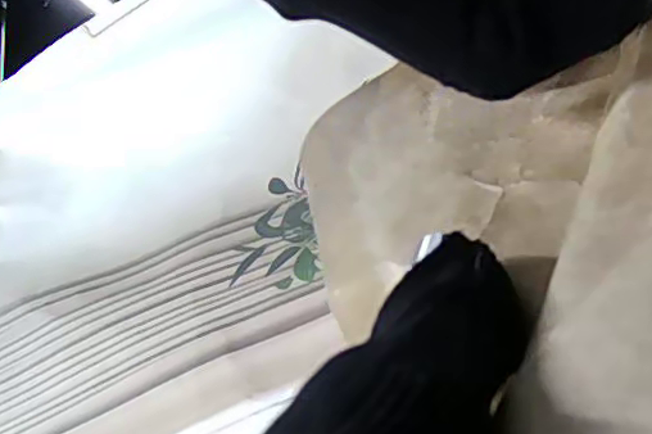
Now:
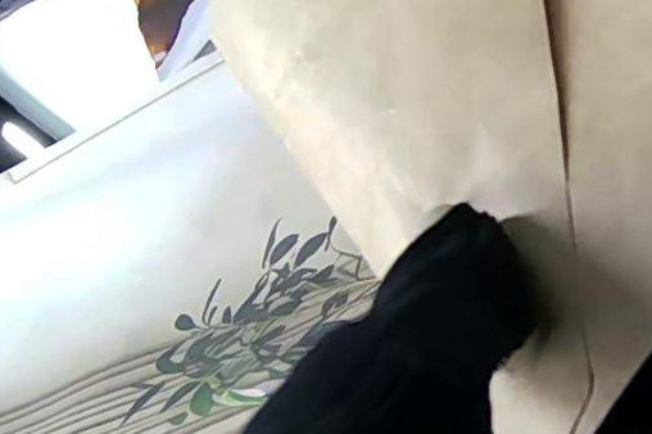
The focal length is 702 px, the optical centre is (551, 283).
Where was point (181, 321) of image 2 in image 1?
[274, 184]
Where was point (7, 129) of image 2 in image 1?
out of view
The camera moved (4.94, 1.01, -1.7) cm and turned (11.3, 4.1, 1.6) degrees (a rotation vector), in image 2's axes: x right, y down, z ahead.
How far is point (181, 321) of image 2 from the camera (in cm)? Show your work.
In image 1: (274, 184)
Lens distortion: small
Corrected for the turn = (274, 184) rotated by (-11.3, -4.1, -1.6) degrees = (216, 331)
Shift in x = 216 - 181 = 35 px
Pixels from centre = 216 - 551 = -335 px
Depth = (focal length × move right - pixels from centre × move ahead) / shift = (702 × 4.94 - (-335) × (-1.7)) / 35 = (3467.88 - 569.5) / 35 = 2898.38 / 35 = 82.8 cm
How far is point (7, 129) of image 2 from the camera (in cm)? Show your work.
In image 1: out of view, so can't triangulate
Estimated depth ≈ 329.1 cm
